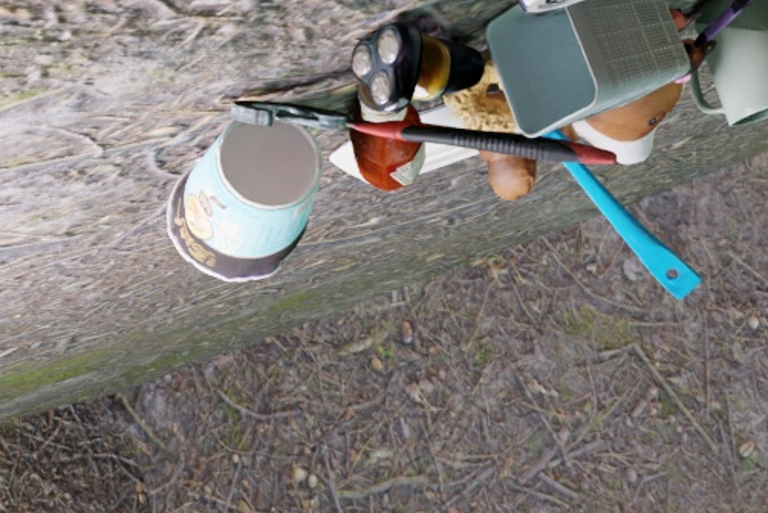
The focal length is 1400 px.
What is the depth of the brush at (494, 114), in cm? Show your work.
Opposite edges: (472, 86), (679, 299)
True span parallel to the image plane ≈ 22.7 cm
Span in pixels = √((679 - 472)² + (299 - 86)²) = 297 px
Depth = focal length × true span / span in pixels = 1400 × 22.7 / 297 = 107.0 cm
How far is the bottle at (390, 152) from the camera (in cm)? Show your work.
Opposite edges: (367, 120), (390, 191)
True span parallel to the image plane ≈ 5.9 cm
Span in pixels = √((390 - 367)² + (191 - 120)²) = 75 px
Depth = focal length × true span / span in pixels = 1400 × 5.9 / 75 = 110.1 cm
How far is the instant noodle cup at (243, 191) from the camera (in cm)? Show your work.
Opposite edges: (243, 121), (243, 282)
True span parallel to the image plane ≈ 12.1 cm
Span in pixels = 282 - 121 = 161 px
Depth = focal length × true span / span in pixels = 1400 × 12.1 / 161 = 105.2 cm
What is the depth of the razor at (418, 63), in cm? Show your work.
Opposite edges: (359, 99), (484, 56)
True span parallel to the image plane ≈ 9.2 cm
Span in pixels = √((484 - 359)² + (99 - 56)²) = 132 px
Depth = focal length × true span / span in pixels = 1400 × 9.2 / 132 = 97.6 cm
